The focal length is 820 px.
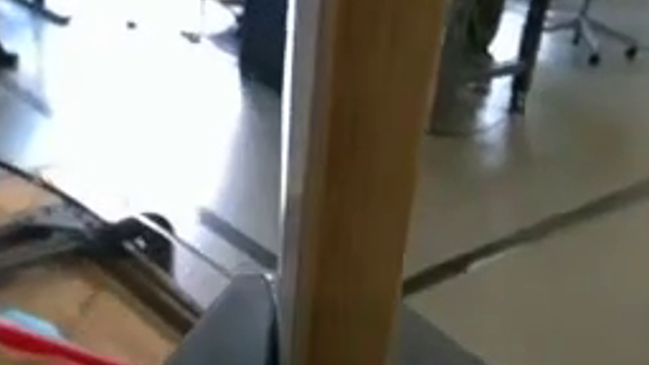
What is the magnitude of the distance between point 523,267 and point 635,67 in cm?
269.4

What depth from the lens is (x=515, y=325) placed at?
7.693 ft

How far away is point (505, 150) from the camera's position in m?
3.530

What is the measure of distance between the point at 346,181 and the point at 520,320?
2.392 metres

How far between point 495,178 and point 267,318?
127.51 inches

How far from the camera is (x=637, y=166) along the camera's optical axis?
3.533 meters

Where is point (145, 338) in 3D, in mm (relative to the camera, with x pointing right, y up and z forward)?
(-137, -119, 626)

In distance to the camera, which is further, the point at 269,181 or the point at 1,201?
the point at 269,181

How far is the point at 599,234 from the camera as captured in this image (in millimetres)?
2933

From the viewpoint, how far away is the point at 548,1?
11.878 feet

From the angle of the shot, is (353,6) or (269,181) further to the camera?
(269,181)

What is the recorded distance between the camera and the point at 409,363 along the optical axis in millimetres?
81

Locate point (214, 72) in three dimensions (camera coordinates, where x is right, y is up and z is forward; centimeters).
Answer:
(-54.0, 53.3, 399.2)

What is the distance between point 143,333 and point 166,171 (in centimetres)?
231.5

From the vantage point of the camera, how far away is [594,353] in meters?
2.265

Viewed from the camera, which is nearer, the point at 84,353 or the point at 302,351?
the point at 302,351

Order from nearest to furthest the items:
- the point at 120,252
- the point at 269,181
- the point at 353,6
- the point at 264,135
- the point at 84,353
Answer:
1. the point at 353,6
2. the point at 84,353
3. the point at 120,252
4. the point at 269,181
5. the point at 264,135

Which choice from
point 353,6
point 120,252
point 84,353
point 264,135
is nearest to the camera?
point 353,6

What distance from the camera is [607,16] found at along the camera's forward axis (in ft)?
16.598

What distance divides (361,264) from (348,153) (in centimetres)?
1.0

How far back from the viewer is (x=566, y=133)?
3.800 meters

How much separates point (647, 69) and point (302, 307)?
5.185m

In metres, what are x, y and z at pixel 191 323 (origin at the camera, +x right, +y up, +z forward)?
(-0.102, -0.107, 0.627)
